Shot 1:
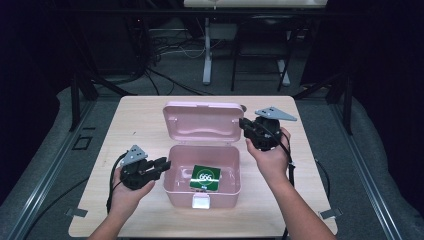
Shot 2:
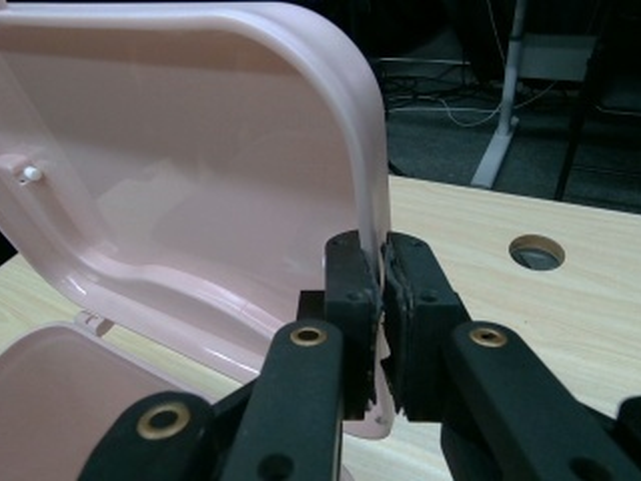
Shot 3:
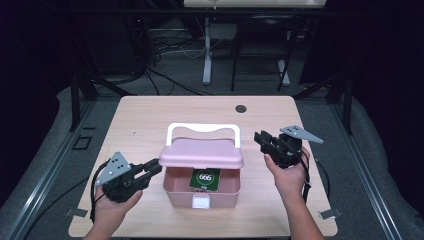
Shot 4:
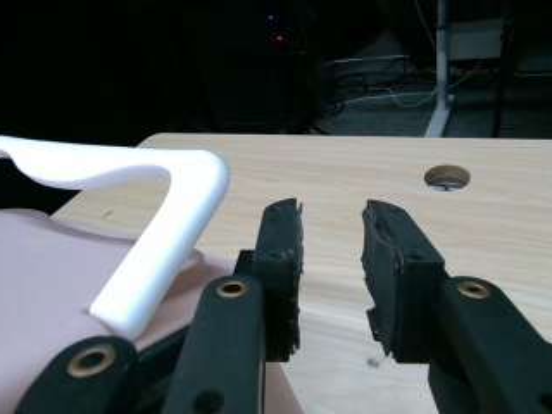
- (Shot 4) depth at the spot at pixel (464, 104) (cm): 165
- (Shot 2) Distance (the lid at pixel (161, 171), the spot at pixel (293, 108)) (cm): 8
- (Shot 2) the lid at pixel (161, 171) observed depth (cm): 18
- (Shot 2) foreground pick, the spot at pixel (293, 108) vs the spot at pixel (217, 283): spot at pixel (293, 108)
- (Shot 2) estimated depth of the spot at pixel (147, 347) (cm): 39
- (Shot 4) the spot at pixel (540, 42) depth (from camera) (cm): 99
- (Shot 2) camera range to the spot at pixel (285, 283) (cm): 18
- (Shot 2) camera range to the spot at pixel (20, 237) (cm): 23
